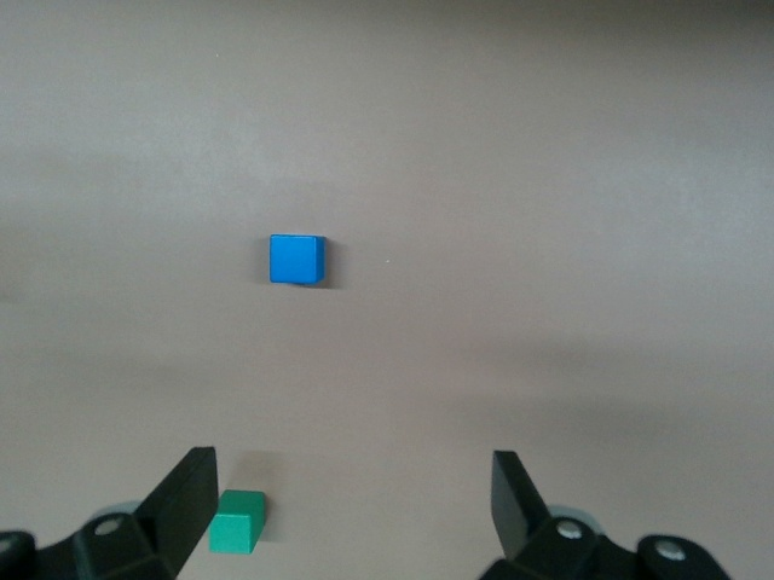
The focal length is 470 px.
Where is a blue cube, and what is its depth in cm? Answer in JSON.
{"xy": [296, 256], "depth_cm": 48.7}
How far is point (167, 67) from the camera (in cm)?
51.1
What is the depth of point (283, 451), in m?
0.563
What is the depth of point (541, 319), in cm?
53.5
